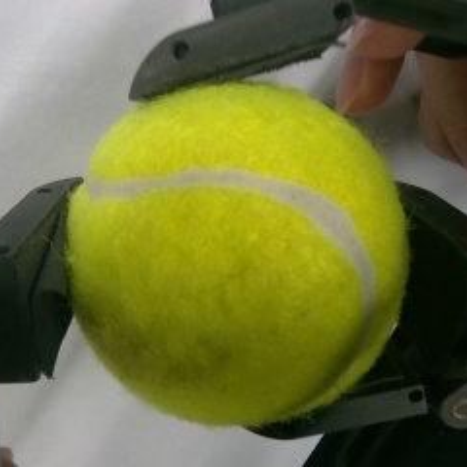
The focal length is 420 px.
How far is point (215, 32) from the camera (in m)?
0.075
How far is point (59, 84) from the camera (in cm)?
13.8
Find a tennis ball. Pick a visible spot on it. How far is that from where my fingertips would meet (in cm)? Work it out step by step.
Where the fingertips would meet: at (225, 215), depth ≈ 10.8 cm
Tennis ball: at (236, 250), depth ≈ 5.4 cm
Ahead = object depth - fingertip depth = 5.4 - 10.8 = -5.4 cm
Right of the fingertips ≈ -0.1 cm
Down from the fingertips ≈ 0.7 cm
Total distance = sqrt(ahead^2 + right^2 + down^2) = sqrt((-5.4)^2 + (-0.1)^2 + 0.7^2) = 5.4 cm
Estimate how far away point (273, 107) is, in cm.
6.1
